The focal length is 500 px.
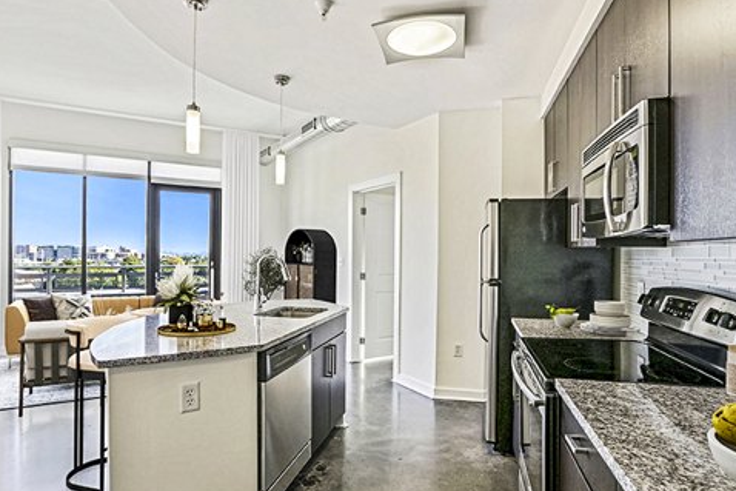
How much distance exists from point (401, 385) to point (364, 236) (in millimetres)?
1891

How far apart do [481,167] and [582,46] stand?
1.91m

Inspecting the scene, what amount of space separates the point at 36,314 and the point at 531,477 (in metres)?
5.94

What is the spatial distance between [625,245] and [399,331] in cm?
296

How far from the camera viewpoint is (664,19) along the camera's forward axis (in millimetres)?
1545

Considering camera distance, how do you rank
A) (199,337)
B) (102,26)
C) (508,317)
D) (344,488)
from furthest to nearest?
1. (102,26)
2. (508,317)
3. (344,488)
4. (199,337)

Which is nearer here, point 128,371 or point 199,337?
point 128,371

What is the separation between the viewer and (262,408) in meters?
2.28

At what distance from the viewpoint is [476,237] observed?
4.50 metres

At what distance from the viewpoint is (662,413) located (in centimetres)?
132

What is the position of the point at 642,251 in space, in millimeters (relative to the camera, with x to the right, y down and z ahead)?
(1530, 35, 2747)

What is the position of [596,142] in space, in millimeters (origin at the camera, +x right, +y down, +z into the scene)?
(948, -427, 2054)

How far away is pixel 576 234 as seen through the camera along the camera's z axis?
2729mm

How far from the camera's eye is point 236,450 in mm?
2190

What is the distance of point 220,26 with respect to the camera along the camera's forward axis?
112 inches

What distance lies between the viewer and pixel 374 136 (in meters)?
5.63

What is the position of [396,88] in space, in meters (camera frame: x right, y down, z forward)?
(0.22, -1.22, 3.89)

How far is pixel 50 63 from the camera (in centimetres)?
487

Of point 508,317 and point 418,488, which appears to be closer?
point 418,488

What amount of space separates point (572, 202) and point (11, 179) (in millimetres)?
6697

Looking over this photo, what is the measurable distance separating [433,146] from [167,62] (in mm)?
2660

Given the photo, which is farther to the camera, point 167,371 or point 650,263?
point 650,263

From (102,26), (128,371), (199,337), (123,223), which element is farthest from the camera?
(123,223)
